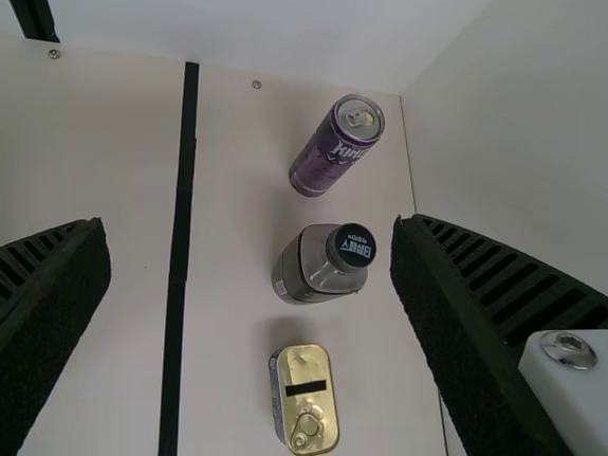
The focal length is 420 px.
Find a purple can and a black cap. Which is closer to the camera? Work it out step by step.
Purple can: at (353, 125), depth ≈ 40.6 cm
Black cap: at (350, 243), depth ≈ 34.5 cm
Compare the depths: 34.5 < 40.6
Closer: black cap
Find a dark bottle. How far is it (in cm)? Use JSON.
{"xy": [323, 265], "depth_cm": 36.0}
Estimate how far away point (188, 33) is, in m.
0.510
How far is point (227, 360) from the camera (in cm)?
44.2
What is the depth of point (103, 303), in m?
0.428
